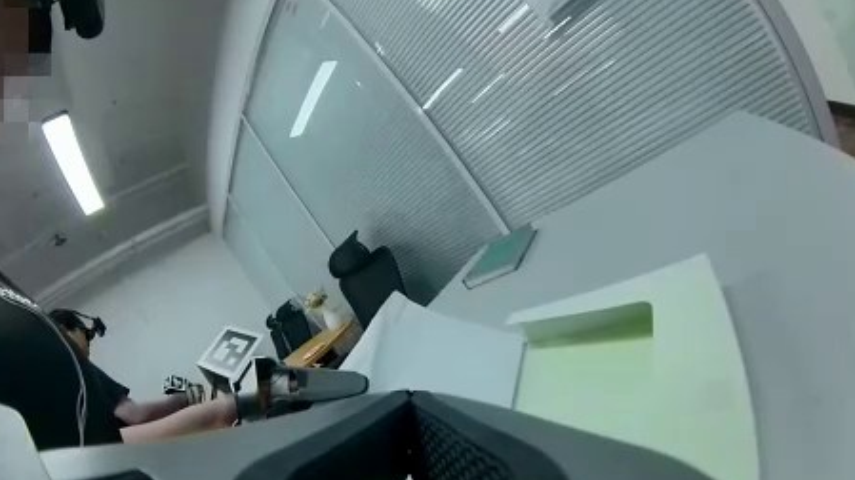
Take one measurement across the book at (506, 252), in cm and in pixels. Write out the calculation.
True size ≈ 20.5 cm
Edge pixels: (467, 273), (530, 241)
Apparent size = √((530 − 467)² + (273 − 241)²) = 71 px
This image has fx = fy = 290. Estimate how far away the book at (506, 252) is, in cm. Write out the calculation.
Depth = focal length × true size ÷ apparent size = 290 × 20.5 ÷ 71 = 83.7 cm
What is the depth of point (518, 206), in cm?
102.5
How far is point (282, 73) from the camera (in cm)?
139.6
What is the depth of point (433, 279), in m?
1.50
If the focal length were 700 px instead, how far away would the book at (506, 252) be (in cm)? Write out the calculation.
Depth = focal length × true size ÷ apparent size = 700 × 20.5 ÷ 71 = 202.1 cm
